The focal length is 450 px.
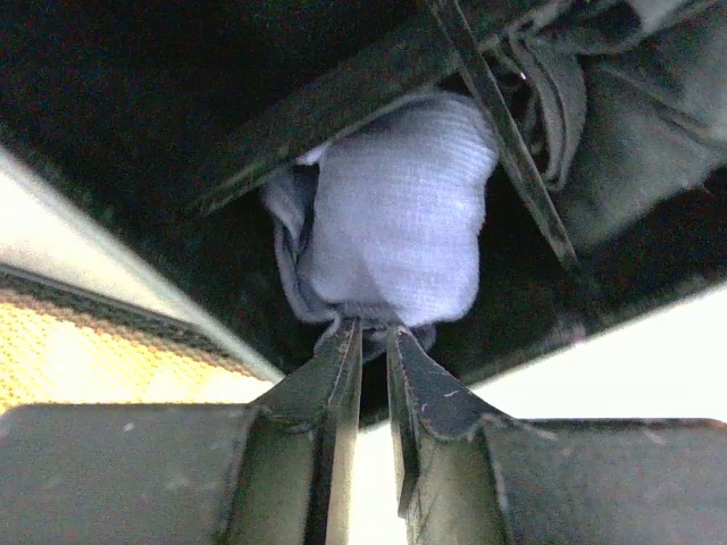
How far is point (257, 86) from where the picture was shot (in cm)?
15.1

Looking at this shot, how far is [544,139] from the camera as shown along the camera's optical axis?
12.1 cm

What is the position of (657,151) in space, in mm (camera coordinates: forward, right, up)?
(111, 73, 31)

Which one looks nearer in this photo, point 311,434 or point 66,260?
point 311,434

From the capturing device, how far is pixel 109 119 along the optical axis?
0.372ft

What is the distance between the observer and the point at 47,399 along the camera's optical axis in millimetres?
222

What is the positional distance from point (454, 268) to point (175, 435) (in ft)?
0.325

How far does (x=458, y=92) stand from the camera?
10.9 centimetres

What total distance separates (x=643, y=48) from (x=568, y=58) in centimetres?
1.8

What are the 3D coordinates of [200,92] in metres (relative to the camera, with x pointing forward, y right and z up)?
(0.152, -0.058, 0.062)

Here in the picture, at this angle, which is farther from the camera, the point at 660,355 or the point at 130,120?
the point at 660,355

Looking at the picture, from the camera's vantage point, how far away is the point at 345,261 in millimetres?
125

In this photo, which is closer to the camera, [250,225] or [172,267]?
[172,267]

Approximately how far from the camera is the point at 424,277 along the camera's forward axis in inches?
4.81

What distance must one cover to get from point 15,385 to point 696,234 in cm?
29.1

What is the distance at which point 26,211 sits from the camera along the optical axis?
18.1cm

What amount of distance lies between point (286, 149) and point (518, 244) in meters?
0.084
